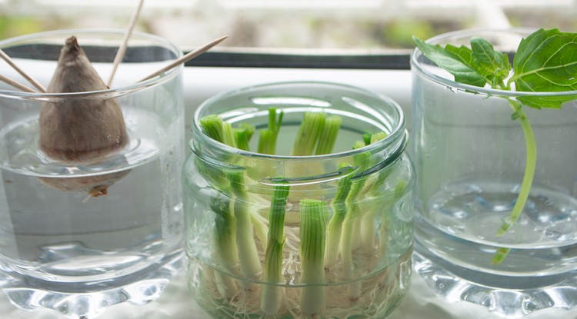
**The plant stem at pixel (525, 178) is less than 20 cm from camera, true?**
No.

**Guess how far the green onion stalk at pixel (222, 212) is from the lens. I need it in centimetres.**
Around 37.8 cm.

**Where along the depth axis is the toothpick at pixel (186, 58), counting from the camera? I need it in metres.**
Around 0.388 m.

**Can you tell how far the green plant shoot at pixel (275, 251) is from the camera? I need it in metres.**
Around 0.370 m.

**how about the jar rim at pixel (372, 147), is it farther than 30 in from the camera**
No.

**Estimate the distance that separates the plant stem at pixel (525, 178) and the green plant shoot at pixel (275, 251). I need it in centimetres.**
Around 8.9 cm.

